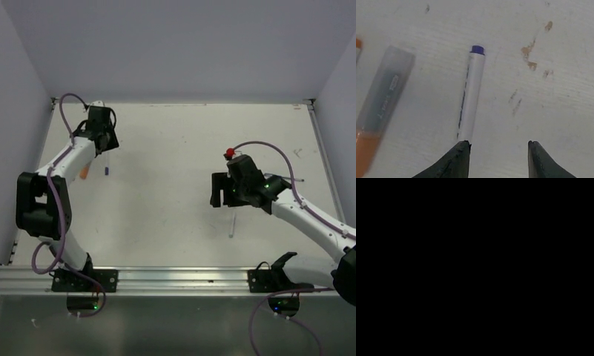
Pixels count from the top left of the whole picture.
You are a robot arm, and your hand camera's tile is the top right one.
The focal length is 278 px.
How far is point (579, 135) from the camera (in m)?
0.26
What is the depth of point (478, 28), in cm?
24.1
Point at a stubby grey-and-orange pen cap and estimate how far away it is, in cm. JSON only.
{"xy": [376, 113], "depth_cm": 22.4}
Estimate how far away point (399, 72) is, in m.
0.23
